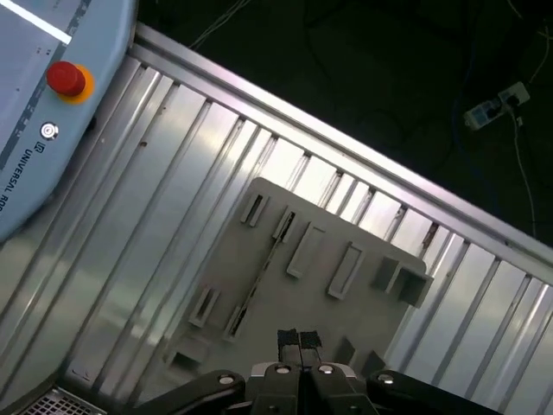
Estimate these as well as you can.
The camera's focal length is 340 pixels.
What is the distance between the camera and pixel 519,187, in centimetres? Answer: 121.5 centimetres
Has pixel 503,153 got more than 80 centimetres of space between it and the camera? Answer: yes
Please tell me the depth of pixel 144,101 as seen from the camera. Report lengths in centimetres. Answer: 36.3 centimetres
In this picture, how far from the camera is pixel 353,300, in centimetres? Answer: 35.8 centimetres
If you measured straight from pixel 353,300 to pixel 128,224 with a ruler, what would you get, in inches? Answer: 9.8 inches
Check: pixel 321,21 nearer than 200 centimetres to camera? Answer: yes
